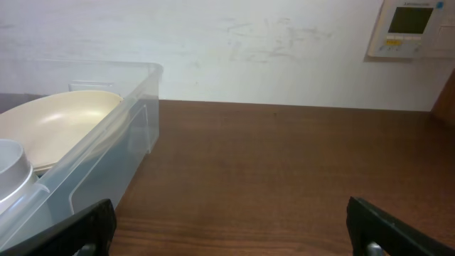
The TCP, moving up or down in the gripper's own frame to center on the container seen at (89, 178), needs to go 6.4 cm down.
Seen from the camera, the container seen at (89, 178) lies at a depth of 22.0 cm.
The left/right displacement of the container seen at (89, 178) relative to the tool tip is 13.1 cm to the left.
